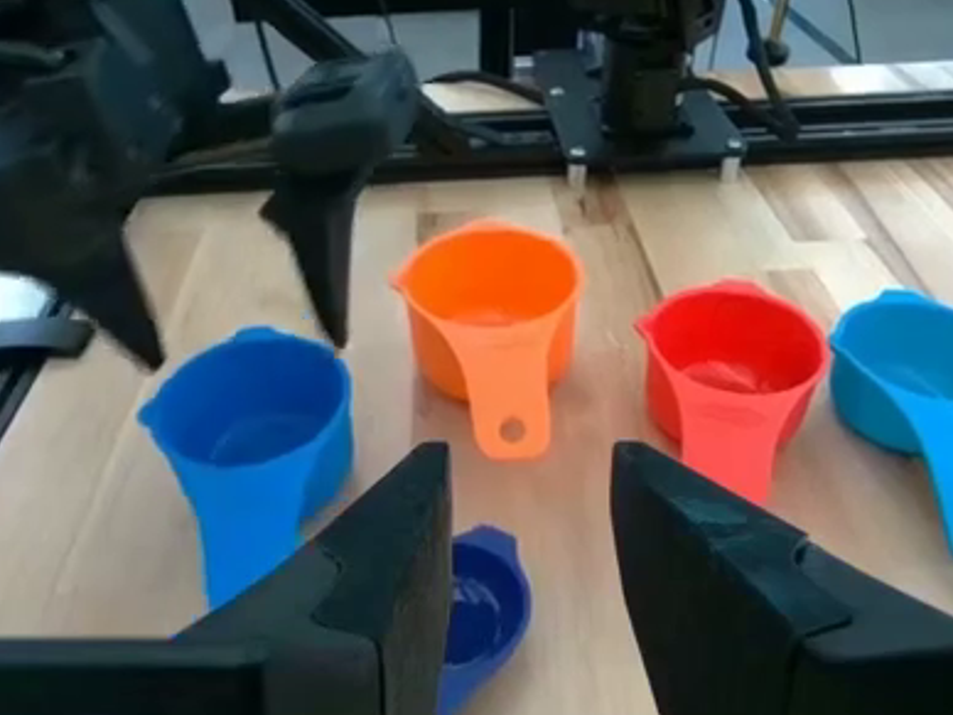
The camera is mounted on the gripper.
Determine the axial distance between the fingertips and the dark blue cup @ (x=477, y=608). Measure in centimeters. 13.5 centimeters
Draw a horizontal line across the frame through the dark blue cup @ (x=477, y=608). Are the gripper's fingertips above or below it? above
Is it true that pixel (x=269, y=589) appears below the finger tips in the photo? yes
